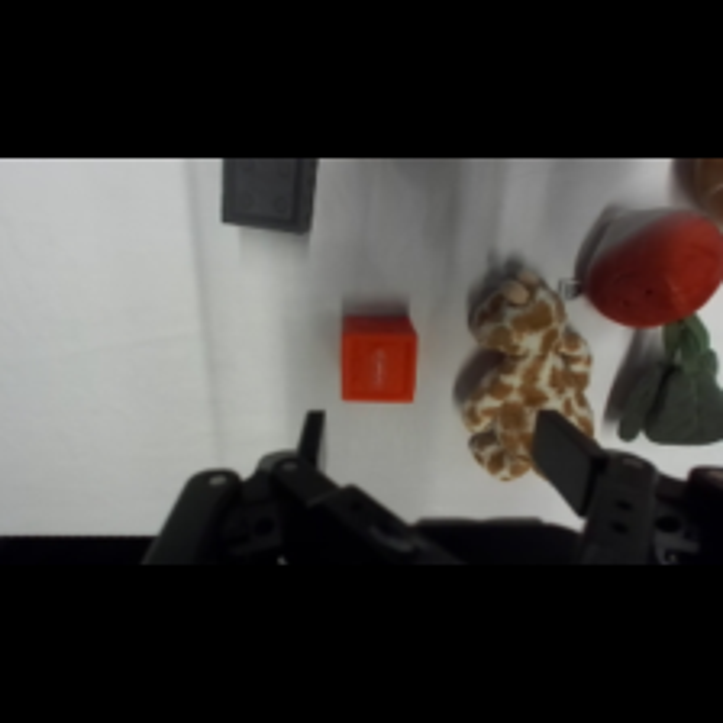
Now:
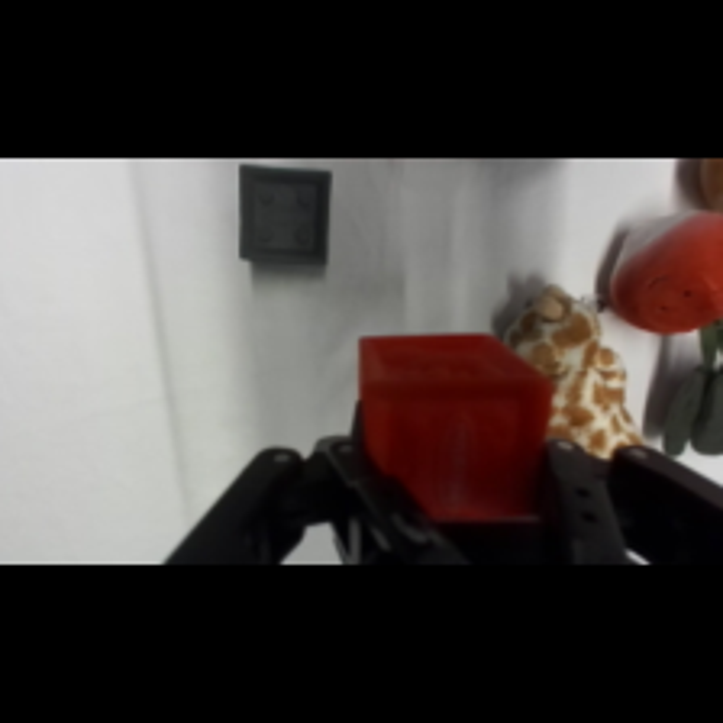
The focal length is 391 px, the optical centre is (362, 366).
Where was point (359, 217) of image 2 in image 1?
[345, 186]
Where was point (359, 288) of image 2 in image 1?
[341, 256]
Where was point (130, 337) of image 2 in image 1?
[128, 285]
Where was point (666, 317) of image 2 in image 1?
[628, 312]
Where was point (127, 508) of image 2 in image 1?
[126, 437]
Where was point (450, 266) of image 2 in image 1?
[430, 241]
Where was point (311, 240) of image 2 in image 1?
[289, 210]
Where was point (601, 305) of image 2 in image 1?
[578, 290]
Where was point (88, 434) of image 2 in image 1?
[92, 369]
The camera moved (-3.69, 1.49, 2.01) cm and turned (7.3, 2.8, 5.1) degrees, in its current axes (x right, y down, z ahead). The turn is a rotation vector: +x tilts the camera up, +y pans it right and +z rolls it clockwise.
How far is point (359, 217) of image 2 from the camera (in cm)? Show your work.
Same point in image 1: (345, 186)
Lens distortion: small
Corrected for the turn = (345, 186) rotated by (-7.3, -2.8, -5.1) degrees = (314, 246)
Disparity in x = 314 - 359 = -45 px
Pixels from centre = 314 - 362 = -48 px
Depth = (focal length * move right - pixels from centre * move ahead) / disparity = (391 * (-3.69) - (-48) * 2.01) / (-45) = (-1442.79 - (-96.48)) / (-45) = -1346.31 / (-45) = 29.9 cm
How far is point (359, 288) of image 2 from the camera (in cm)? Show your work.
Same point in image 1: (341, 256)
Lens distortion: small
Corrected for the turn = (341, 256) rotated by (-7.3, -2.8, -5.1) degrees = (315, 311)
Disparity in x = 315 - 359 = -44 px
Pixels from centre = 315 - 362 = -47 px
Depth = (focal length * move right - pixels from centre * move ahead) / disparity = (391 * (-3.69) - (-47) * 2.01) / (-44) = (-1442.79 - (-94.47)) / (-44) = -1348.32 / (-44) = 30.6 cm
